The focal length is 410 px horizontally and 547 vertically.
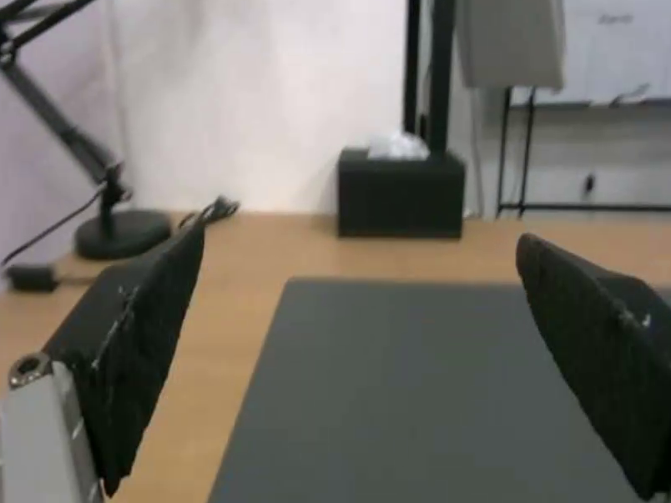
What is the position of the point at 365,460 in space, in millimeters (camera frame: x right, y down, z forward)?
(22, 111, 289)

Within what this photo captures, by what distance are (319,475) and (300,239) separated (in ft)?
1.363

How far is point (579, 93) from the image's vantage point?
2.773m

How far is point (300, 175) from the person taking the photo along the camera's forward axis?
78.4 cm

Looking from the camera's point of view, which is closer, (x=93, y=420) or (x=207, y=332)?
(x=93, y=420)

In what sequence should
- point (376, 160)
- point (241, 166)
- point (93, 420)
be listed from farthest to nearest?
1. point (241, 166)
2. point (376, 160)
3. point (93, 420)

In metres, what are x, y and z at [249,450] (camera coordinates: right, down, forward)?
(-0.063, 0.110, 0.297)

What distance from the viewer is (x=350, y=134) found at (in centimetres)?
75.7

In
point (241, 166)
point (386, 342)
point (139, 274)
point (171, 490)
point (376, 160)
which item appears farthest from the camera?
point (241, 166)

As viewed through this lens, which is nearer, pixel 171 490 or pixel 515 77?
pixel 171 490

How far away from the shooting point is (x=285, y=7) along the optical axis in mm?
712

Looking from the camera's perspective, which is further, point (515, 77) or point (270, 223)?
point (515, 77)

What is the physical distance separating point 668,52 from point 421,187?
3057mm

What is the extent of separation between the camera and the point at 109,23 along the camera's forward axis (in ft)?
2.387

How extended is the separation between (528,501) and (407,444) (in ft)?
0.268

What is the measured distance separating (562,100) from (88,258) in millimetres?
3017

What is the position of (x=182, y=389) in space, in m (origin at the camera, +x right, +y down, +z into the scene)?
(-0.135, 0.092, 0.357)

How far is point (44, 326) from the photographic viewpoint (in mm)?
447

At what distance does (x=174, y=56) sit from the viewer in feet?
2.453

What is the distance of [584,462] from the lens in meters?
0.285

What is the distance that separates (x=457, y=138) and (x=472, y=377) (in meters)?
2.912

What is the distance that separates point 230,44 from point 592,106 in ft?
9.420

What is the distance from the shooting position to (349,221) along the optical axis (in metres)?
0.655
